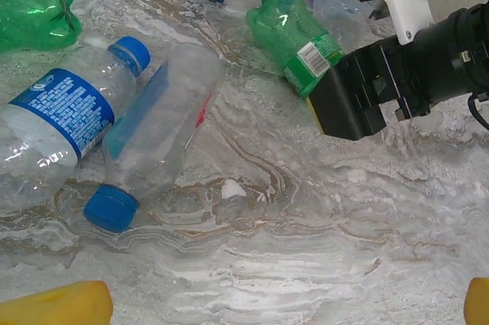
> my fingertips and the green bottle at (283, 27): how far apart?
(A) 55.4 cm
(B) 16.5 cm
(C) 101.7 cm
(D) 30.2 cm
(D) 30.2 cm
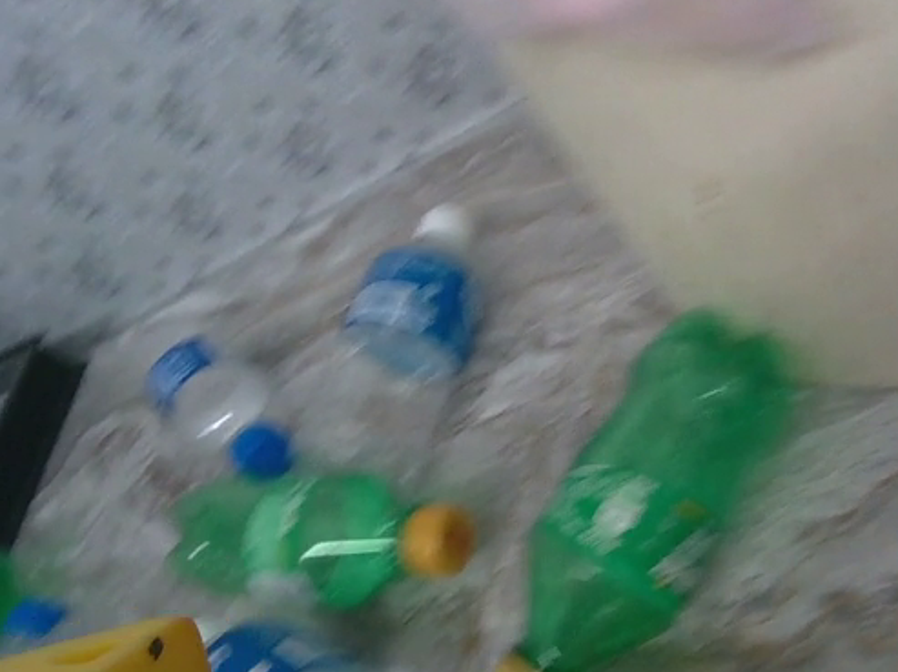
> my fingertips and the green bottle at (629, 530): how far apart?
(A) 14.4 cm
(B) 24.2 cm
(A) 14.4 cm
